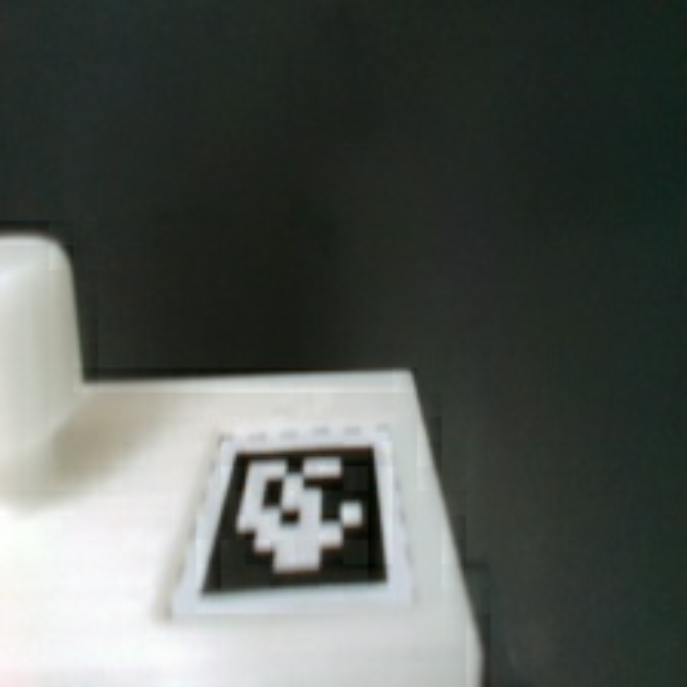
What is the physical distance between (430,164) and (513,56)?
2.6 centimetres

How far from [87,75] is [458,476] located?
12.1 centimetres

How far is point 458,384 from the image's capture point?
0.144 metres

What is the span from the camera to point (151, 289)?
136mm

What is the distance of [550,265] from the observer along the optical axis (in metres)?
0.138

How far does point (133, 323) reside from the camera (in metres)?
0.137

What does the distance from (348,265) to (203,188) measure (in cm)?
4.1

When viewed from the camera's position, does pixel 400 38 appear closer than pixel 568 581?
Yes

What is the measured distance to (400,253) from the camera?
5.38 inches

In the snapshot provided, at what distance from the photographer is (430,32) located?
126mm

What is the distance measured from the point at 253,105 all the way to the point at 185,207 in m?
0.024

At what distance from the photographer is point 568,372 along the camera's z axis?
14.5cm

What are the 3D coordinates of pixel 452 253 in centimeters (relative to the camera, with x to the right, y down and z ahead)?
(2.9, -1.4, 13.7)

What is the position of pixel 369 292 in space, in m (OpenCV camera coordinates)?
(0.006, -0.007, 0.138)

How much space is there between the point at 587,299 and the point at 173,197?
11.8 centimetres

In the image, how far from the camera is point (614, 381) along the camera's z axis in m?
0.145

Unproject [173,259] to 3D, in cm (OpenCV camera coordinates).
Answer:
(-4.9, -1.2, 13.5)

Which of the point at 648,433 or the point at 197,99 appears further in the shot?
the point at 648,433

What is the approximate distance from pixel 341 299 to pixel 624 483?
94 mm

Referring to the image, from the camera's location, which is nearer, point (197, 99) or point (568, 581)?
point (197, 99)

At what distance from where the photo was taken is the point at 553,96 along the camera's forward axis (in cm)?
13.0
